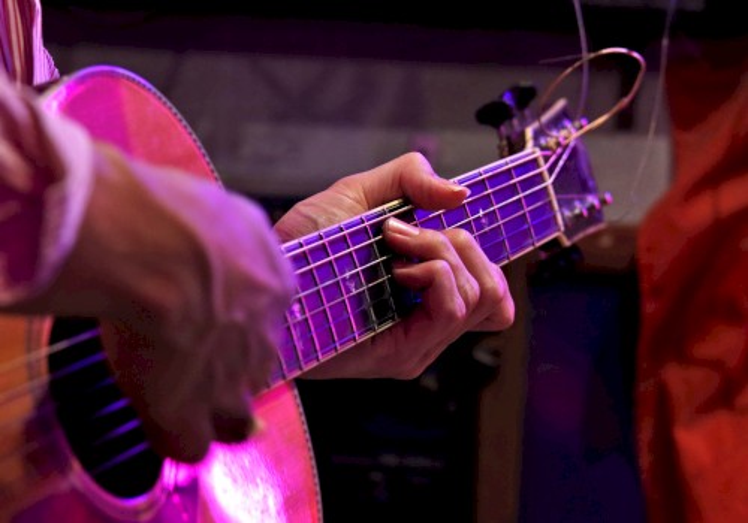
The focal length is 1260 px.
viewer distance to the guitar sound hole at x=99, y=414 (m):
0.639
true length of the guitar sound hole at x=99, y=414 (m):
0.098
